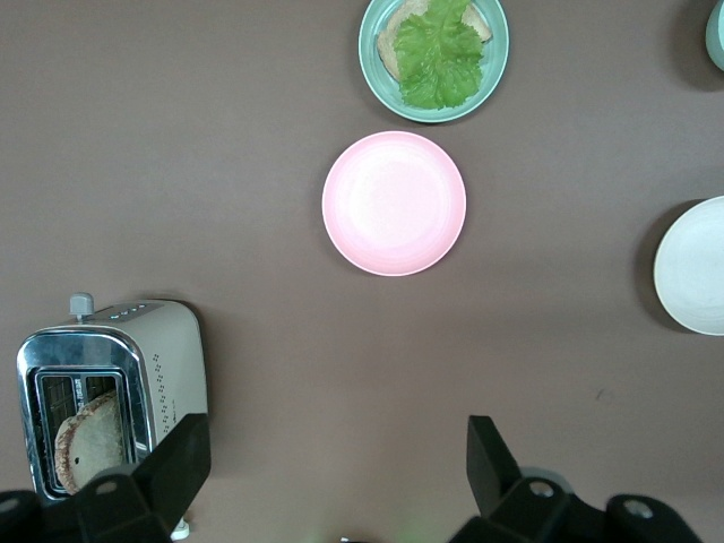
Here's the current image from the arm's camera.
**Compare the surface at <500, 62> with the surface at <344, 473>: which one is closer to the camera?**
surface at <500, 62>

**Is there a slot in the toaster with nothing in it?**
Yes, one is empty

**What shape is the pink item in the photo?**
Round

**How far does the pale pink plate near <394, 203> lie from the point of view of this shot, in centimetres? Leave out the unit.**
63.3

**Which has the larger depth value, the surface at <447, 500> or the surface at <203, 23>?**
surface at <447, 500>

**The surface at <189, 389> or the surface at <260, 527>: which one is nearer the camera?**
surface at <189, 389>

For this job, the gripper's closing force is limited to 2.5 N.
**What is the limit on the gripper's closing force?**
The closing force is limited to 2.5 N.

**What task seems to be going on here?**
Making a sandwich

